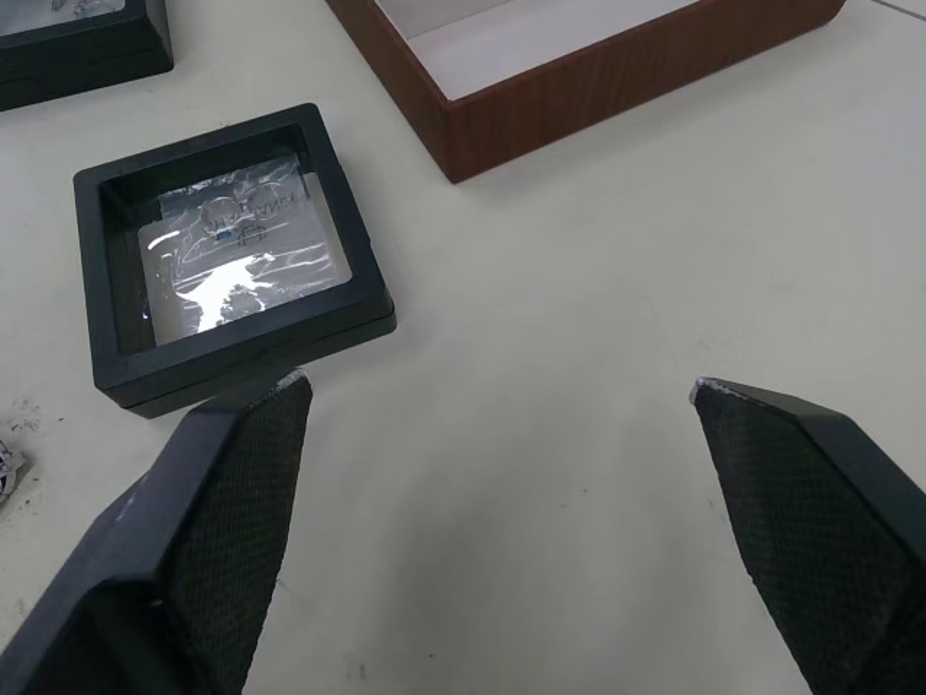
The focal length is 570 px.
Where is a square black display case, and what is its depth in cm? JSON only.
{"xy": [152, 375], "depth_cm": 12.7}
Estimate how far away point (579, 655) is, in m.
0.11
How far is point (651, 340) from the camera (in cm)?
13.9
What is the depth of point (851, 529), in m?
0.06
